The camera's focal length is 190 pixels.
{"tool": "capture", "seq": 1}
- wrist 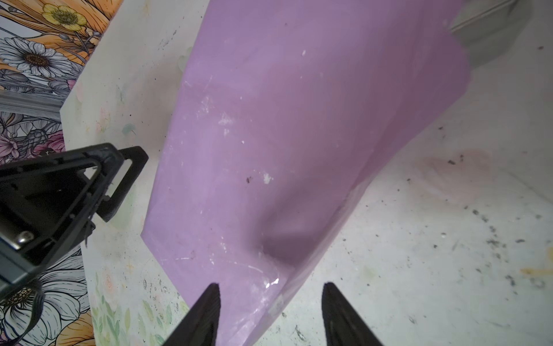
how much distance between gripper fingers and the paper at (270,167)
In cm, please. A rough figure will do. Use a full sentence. The paper at (270,167) is located 6cm from the end effector's fingertips.
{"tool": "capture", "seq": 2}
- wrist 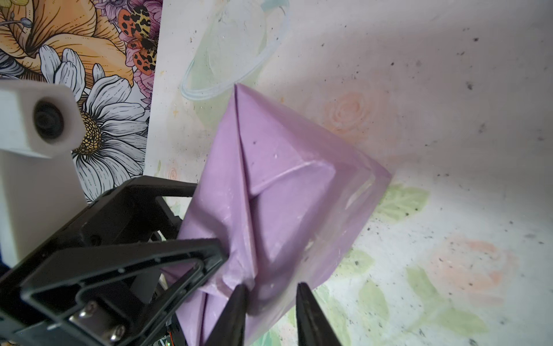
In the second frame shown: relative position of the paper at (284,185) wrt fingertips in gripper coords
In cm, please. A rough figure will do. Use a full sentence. Measured from the fingertips in the gripper frame, the paper at (284,185) lies 1cm to the right, 5cm up and 1cm forward.
